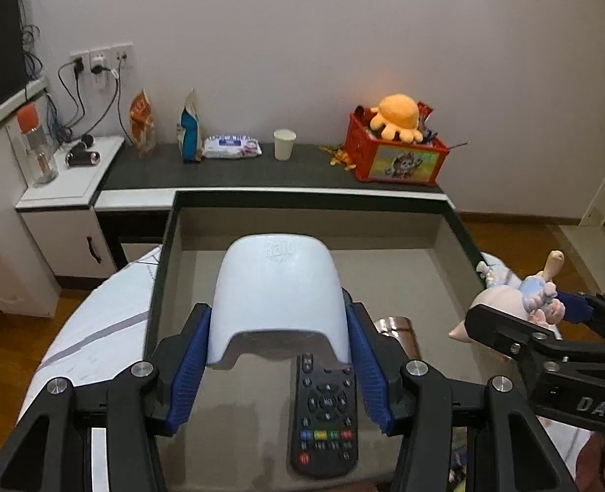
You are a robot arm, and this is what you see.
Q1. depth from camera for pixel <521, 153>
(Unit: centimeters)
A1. That's 131.9 cm.

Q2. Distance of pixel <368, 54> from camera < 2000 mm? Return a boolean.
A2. True

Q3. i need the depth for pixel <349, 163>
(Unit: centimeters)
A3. Roughly 104.2 cm from the viewpoint.

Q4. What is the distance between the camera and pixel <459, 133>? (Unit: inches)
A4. 46.4 in or so.

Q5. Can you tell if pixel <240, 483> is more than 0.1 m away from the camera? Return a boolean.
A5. True

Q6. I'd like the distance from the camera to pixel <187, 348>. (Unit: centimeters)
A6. Approximately 8.7 cm.

